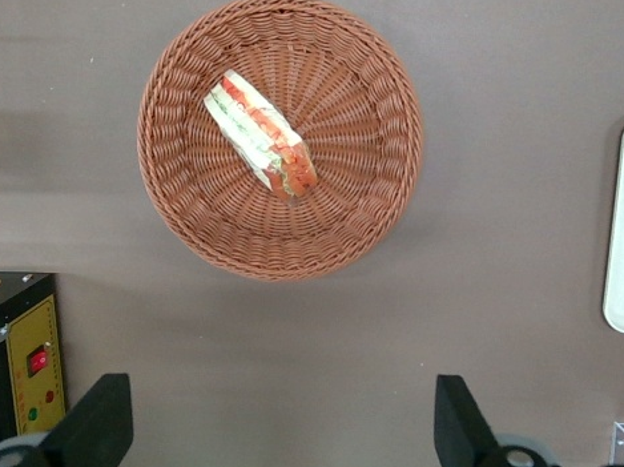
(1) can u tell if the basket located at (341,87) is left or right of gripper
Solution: Right
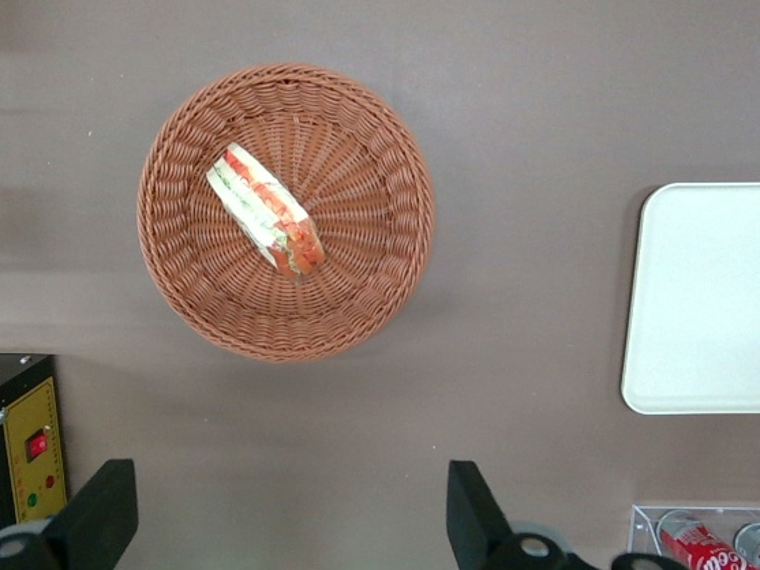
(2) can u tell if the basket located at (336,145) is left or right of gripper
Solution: Right
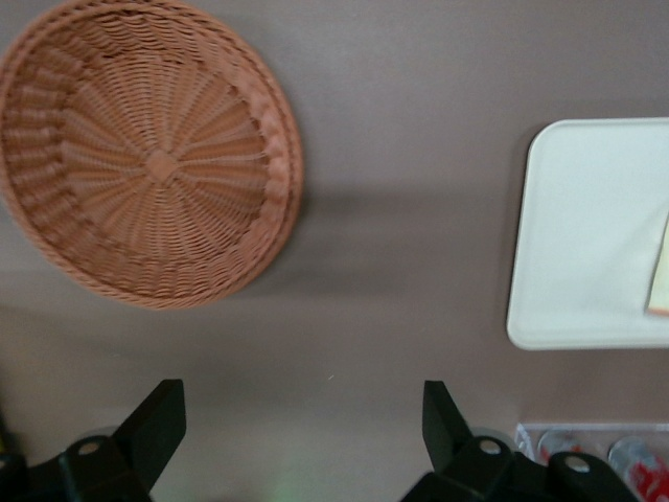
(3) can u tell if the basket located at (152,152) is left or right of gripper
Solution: Left
